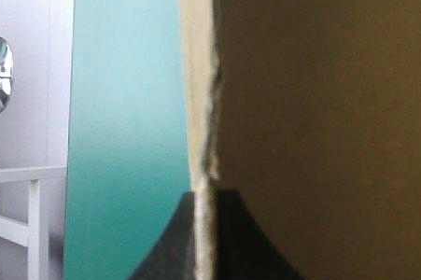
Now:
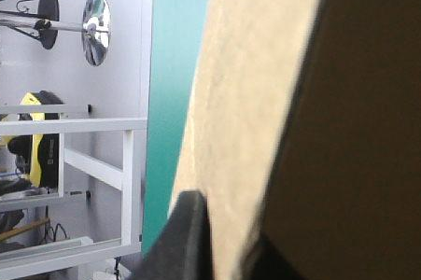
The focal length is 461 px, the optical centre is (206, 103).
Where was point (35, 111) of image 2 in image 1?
out of view
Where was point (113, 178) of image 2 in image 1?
[17, 234]
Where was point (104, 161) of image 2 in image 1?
[6, 217]
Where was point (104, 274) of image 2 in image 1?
out of view
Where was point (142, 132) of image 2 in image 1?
[51, 181]
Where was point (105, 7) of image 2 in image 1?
[7, 51]
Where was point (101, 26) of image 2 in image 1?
[2, 72]
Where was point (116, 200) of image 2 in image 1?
[21, 258]
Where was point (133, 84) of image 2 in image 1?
[40, 131]
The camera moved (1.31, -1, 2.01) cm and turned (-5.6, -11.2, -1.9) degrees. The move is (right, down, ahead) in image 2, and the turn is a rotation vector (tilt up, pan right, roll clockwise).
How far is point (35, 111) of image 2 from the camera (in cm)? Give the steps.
Match in image 1: out of view, so can't triangulate
Estimated depth ≈ 246.7 cm
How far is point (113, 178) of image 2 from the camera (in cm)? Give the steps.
Match in image 1: (17, 234)
Lens distortion: small
With the camera's turn undone = (17, 234) rotated by (5.6, 11.2, 1.9) degrees = (115, 176)
Parallax in x = 115 - 113 = 2 px, too small to triangulate
Estimated depth ≈ 219.1 cm
